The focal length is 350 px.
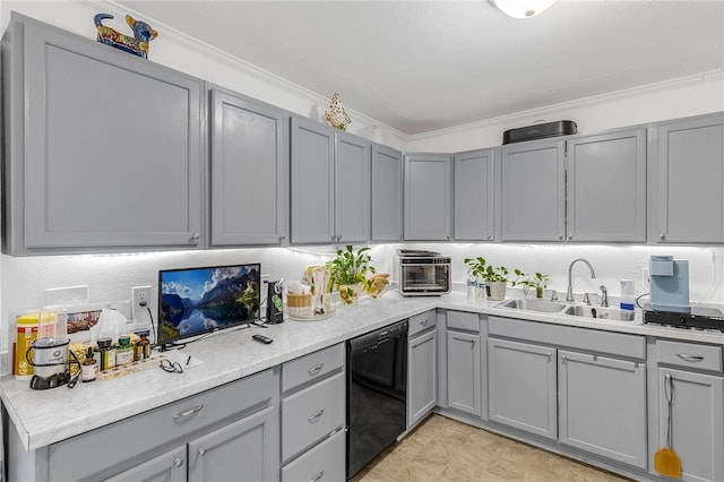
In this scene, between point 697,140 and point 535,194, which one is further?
point 535,194

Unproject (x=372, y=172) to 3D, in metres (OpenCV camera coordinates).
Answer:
(0.09, -0.60, 3.07)

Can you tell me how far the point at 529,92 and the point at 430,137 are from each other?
124 centimetres

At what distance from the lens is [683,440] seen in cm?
211

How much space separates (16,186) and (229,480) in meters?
1.43

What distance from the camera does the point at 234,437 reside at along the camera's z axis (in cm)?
154

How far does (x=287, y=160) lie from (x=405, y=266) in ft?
5.01

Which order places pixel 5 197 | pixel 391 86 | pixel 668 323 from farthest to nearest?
pixel 391 86 → pixel 668 323 → pixel 5 197

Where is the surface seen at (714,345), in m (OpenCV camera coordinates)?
(2.05, 0.61, 2.04)

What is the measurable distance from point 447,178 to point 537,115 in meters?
0.98

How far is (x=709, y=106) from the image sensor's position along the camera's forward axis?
2568 mm

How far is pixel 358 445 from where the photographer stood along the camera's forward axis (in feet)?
7.14

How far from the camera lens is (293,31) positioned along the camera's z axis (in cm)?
203

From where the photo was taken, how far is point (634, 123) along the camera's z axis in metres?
2.84

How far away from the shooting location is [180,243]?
5.75 ft

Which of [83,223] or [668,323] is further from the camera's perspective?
[668,323]

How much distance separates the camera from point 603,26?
1976 mm

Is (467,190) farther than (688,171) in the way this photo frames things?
Yes

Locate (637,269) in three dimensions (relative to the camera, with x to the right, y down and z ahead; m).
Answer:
(2.20, 0.23, 2.80)

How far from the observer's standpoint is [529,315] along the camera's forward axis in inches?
103

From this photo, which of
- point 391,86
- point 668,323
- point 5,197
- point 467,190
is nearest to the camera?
point 5,197

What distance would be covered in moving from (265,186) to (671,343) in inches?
105

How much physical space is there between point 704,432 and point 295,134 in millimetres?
3065
